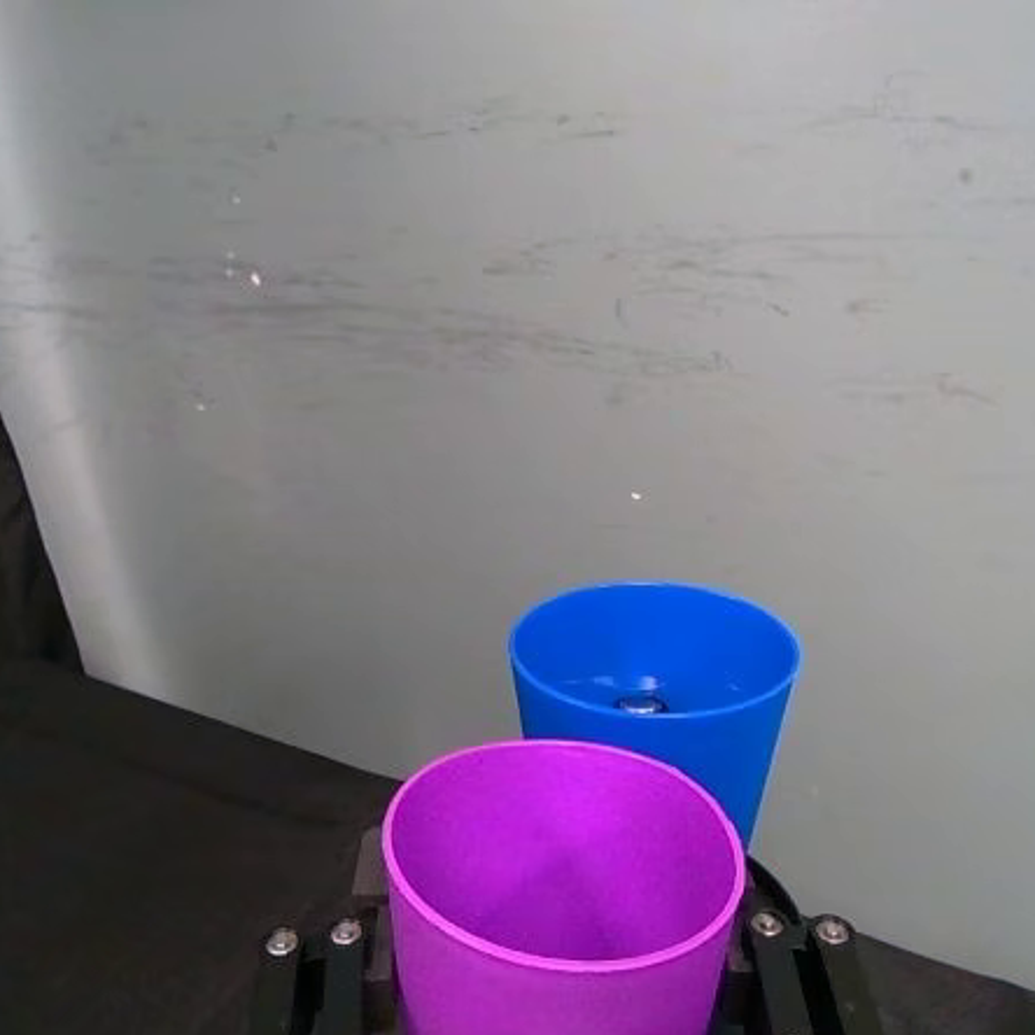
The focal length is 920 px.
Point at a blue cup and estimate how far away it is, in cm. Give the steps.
Position in the image: (677, 674)
Edge pixels: (525, 616), (776, 734)
Apparent size = √((776 - 525)² + (734 - 616)²) = 277 px
True size ≈ 6.3 cm
Distance = focal length · true size / apparent size = 920 · 6.3 / 277 = 20.9 cm
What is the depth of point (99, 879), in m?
0.386
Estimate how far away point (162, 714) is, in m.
0.497
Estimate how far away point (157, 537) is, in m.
0.930
